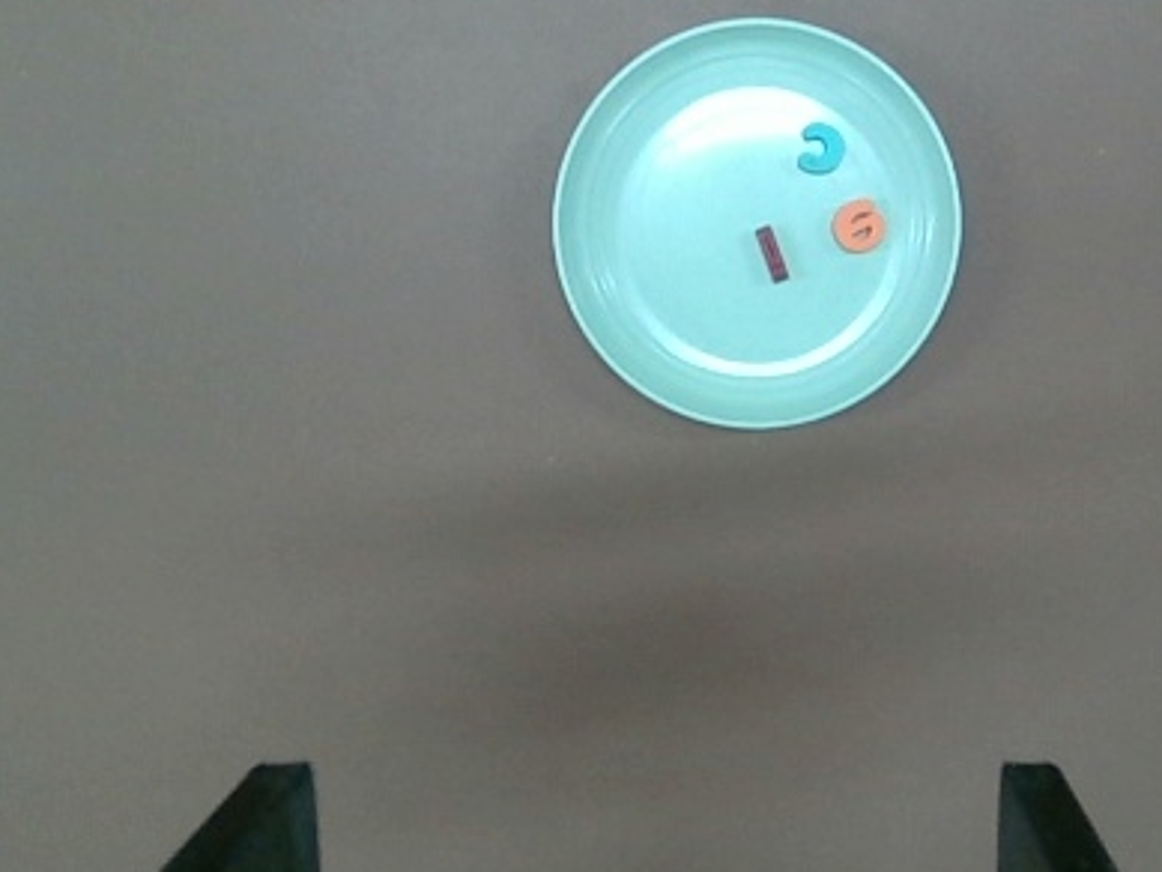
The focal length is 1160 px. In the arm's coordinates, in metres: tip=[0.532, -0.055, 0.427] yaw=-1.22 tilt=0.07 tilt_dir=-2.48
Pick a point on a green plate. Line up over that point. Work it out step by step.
Green plate: pixel (715, 291)
Going straight down, the gripper lands at: (696, 340)
Error right in the image: about 0.010 m
Error up in the image: about 0.024 m
Image right, in the arm's axes = (cos(yaw), sin(yaw)) = (cos(-1.22), sin(-1.22)) = (0.344, -0.939)
Image up, in the arm's axes = (-sin(yaw), cos(yaw)) = (0.939, 0.344)
Move = error right * image right + error up * image up = 0.010 * (0.344, -0.939) + 0.024 * (0.939, 0.344) = (0.026, -0.001) m
New position = tip + move = (0.532, -0.055) + (0.026, -0.001) = (0.558, -0.056) m
Distance to move = sqrt(0.026^2 + (-0.001)^2) = 0.026 m
Lined up already (within 0.02 m)? 0.026 >= 0.02, so no
